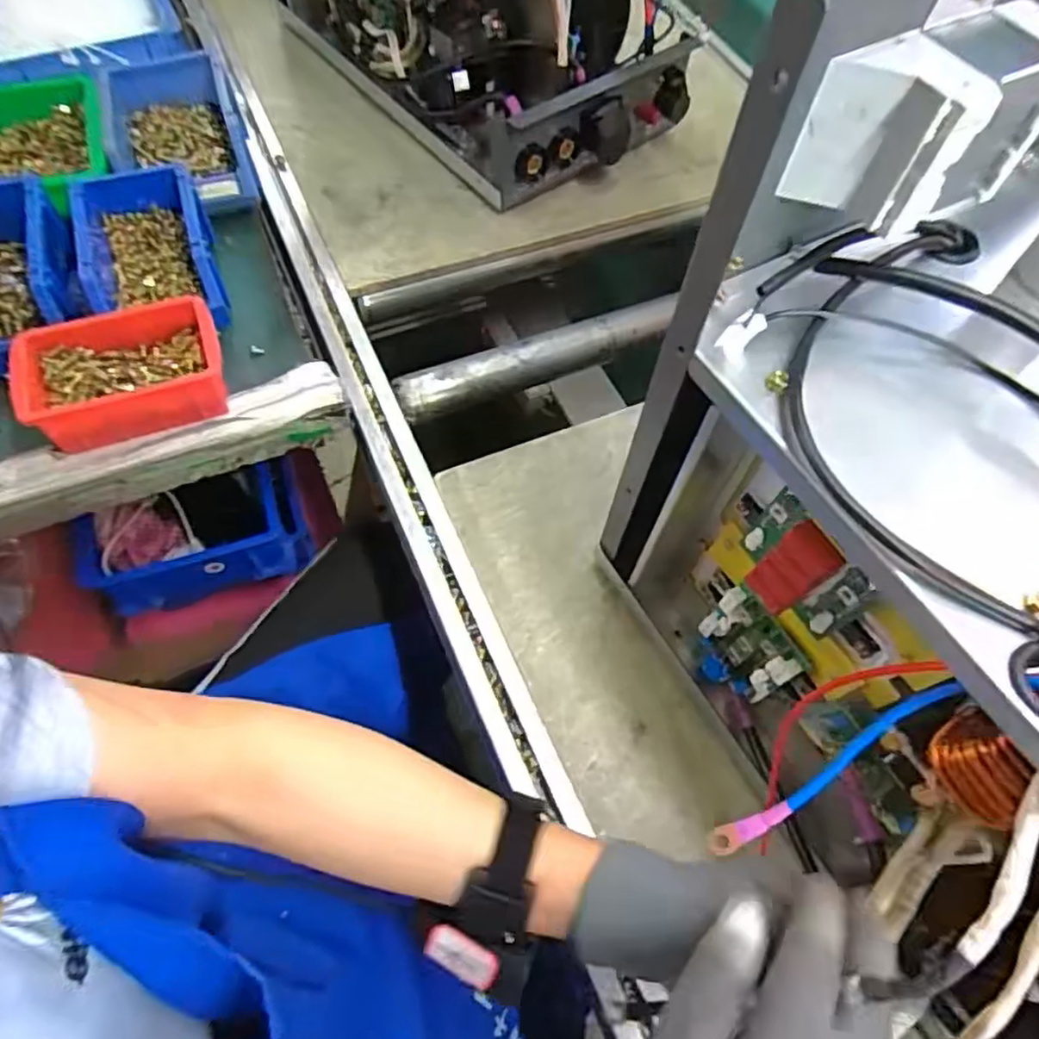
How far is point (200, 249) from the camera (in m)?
0.562
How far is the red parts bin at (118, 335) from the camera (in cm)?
54.1
